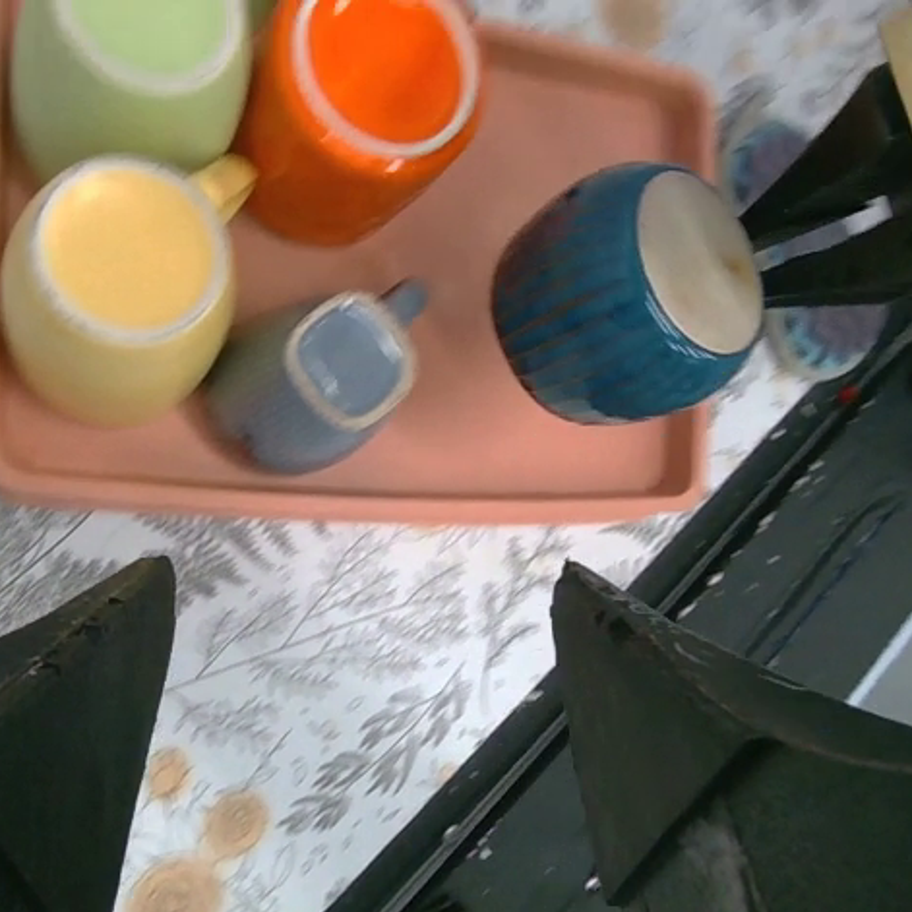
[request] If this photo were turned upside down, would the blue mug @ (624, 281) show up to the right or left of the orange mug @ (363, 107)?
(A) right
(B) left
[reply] B
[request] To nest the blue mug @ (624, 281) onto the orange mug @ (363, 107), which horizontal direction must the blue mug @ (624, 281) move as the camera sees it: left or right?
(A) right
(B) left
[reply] B
